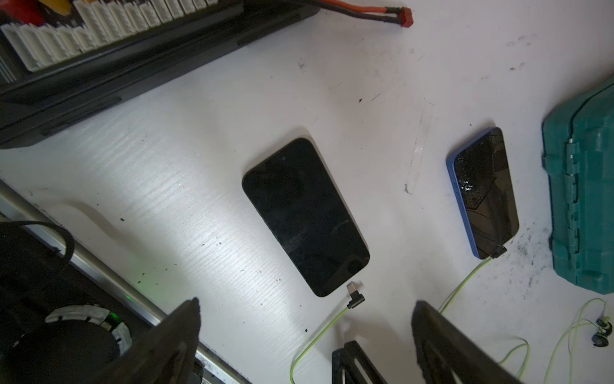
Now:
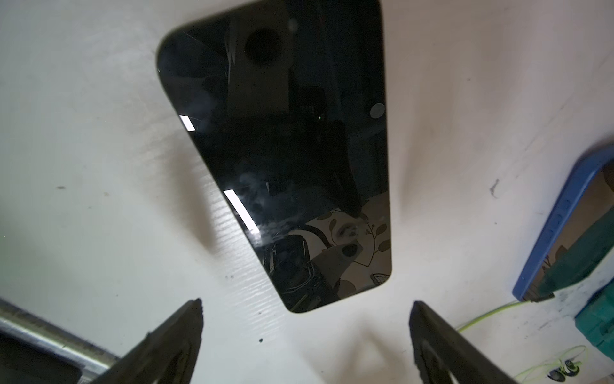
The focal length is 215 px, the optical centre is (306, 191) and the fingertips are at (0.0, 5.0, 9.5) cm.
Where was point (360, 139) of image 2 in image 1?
[319, 184]
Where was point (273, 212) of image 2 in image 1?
[293, 231]
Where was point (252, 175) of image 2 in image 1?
[280, 215]
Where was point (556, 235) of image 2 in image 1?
[463, 204]
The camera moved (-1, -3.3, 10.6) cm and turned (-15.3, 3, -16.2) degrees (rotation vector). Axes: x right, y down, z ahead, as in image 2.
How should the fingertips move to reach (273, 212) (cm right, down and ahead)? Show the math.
Same point in image 1: (293, 231)
Lens distortion: small
Without the rotation = (293, 231) rotated by (15.3, -3, 16.2) degrees = (279, 167)
Shift in y = 167 - 212 = -45 px
Pixels from centre = 167 - 191 = -24 px
Depth = (focal length · move down - pixels from centre · move ahead) / shift = (215 · (-3.3) - (-24) · 10.6) / (-45) = (-709.5 - (-254.4)) / (-45) = -455.1 / (-45) = 10.1 cm
Right of the camera = (x - centre x) · depth / focal length = (273 - 306) · 10.1 / 215 = -1.6 cm
Down from the camera = (y - centre y) · depth / focal length = (212 - 191) · 10.1 / 215 = 1.0 cm
Offset = (right, down, depth) - fingertips = (-1.6, 1.0, 10.1) - (0.0, 5.0, 9.5) = (-1.6, -4.0, 0.6) cm
Between the fingers? no
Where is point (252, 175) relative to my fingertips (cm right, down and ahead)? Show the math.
Same point in image 1: (280, 215)
Lens distortion: small, but non-square pixels can throw off triangulation
Depth ≈ 9.3 cm
Right of the camera = (x - centre x) · depth / focal length = (252 - 306) · 9.3 / 215 = -2.3 cm
Down from the camera = (y - centre y) · depth / focal length = (175 - 191) · 9.3 / 215 = -0.7 cm
Offset = (right, down, depth) - fingertips = (-2.3, -0.7, 9.3) - (0.0, 5.0, 9.5) = (-2.3, -5.7, -0.2) cm
Between the fingers? no
